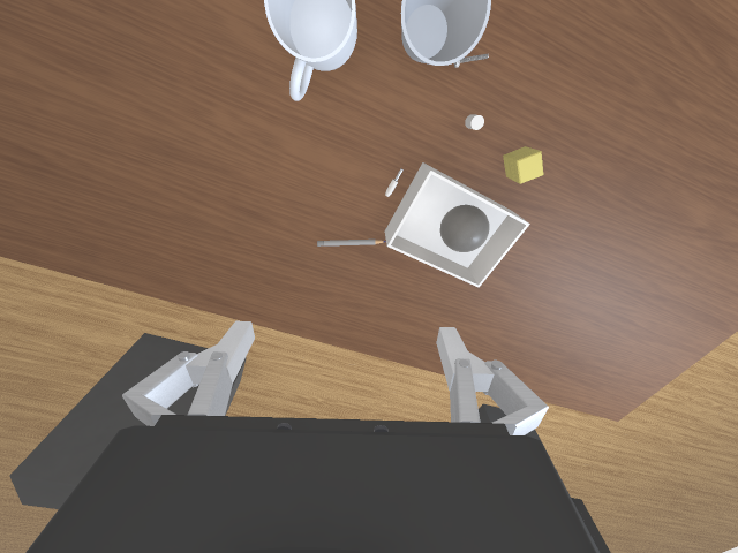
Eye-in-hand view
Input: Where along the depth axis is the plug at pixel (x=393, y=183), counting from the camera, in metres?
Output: The camera is 0.411 m from the plug at pixel (x=393, y=183).
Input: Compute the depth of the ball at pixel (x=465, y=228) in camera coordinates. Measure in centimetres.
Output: I'd estimate 38.6 cm.
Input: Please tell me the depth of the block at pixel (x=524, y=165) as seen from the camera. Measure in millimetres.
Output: Depth: 367 mm.
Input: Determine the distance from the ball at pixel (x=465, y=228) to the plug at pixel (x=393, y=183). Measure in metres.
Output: Close to 0.116 m.
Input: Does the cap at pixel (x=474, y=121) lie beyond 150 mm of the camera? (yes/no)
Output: Yes
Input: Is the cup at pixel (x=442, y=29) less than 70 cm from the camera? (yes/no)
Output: Yes
